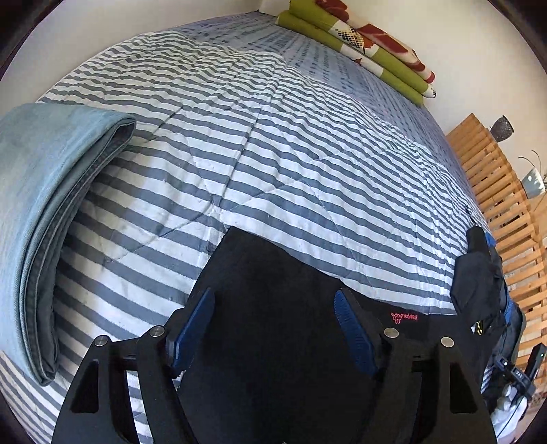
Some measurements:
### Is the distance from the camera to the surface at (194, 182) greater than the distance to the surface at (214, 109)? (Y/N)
N

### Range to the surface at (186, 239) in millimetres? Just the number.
159

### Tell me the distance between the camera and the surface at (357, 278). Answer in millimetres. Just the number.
199

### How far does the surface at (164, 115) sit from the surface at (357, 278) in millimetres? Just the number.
286

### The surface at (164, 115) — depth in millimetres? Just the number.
201

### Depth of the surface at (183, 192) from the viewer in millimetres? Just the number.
173

